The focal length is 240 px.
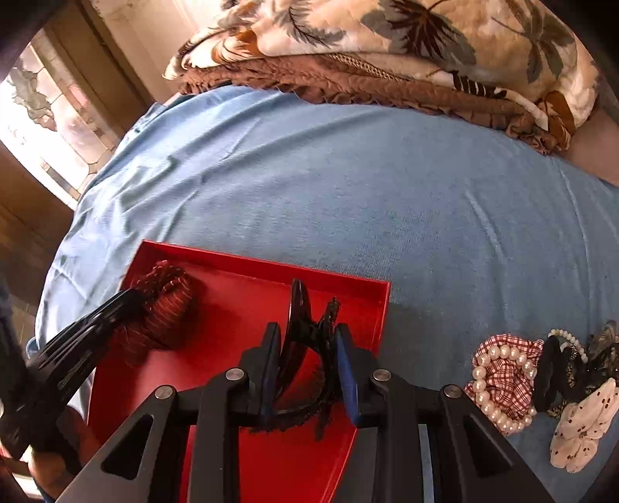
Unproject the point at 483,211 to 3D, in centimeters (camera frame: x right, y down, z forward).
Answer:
(16.9, -5.3, 17.6)

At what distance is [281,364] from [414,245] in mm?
137

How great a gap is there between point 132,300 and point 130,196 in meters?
0.234

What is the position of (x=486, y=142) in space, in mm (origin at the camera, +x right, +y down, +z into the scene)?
(239, -164, 211)

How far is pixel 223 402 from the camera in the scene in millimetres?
62

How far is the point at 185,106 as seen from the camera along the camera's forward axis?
353 mm

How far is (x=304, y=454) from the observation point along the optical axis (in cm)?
12.8

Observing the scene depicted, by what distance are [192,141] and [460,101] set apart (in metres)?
0.411

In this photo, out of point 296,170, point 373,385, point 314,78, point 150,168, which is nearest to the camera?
point 373,385

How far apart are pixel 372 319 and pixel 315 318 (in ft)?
0.134

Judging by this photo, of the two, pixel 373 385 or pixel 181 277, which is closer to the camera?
pixel 373 385

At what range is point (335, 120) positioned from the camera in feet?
0.880

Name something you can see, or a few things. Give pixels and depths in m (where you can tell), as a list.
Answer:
- sheet (348, 185): 0.219 m
- white dotted bow (584, 429)
- tray (232, 310): 0.185 m
- black hair clip (305, 348): 0.127 m
- red checked scrunchie (502, 372)

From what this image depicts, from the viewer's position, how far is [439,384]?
13.3cm

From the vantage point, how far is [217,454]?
0.139 feet

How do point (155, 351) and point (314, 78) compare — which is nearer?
point (155, 351)

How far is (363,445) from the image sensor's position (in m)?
0.126

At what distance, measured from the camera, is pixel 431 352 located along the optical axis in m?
0.144
